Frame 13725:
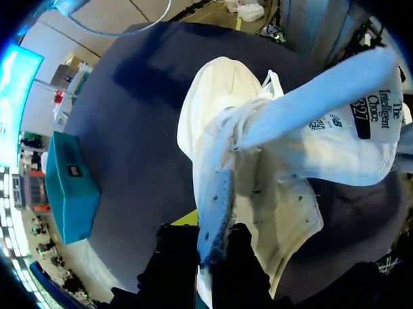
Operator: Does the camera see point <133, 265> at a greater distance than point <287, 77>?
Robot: yes
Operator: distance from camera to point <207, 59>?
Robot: ~30 cm
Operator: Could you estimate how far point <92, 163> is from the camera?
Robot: ~39 cm
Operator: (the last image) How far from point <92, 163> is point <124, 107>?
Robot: ~23 cm
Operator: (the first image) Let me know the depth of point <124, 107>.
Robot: ~36 cm
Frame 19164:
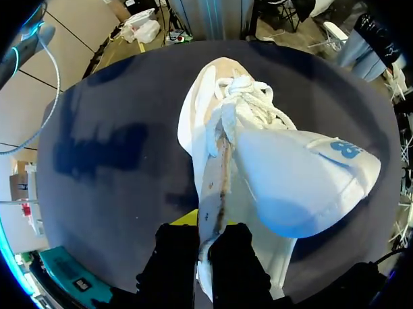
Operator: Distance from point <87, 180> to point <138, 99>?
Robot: ~22 cm
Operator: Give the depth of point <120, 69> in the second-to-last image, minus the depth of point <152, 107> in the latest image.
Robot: 18 cm
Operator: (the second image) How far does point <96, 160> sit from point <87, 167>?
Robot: ~4 cm
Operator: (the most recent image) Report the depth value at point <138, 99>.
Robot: ~24 cm
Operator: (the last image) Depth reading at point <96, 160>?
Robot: ~24 cm
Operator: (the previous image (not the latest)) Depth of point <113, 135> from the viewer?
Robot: ~36 cm
